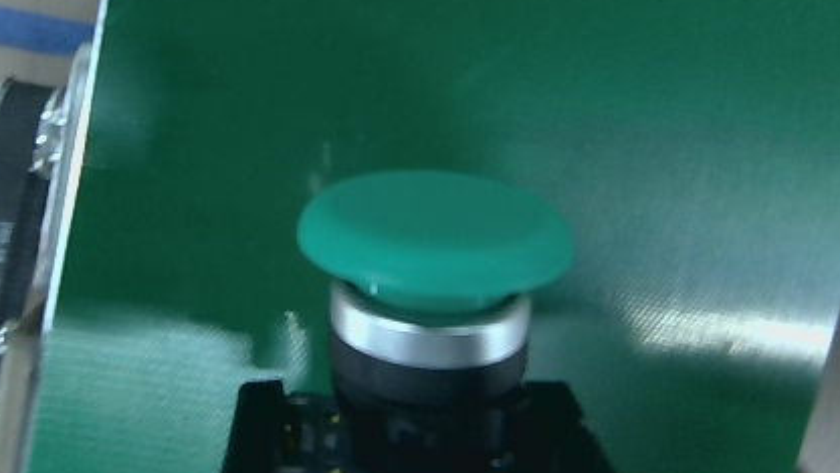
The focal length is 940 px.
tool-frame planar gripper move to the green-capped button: 0 centimeters to the right; 4 centimeters up
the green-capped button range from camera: 14 centimeters
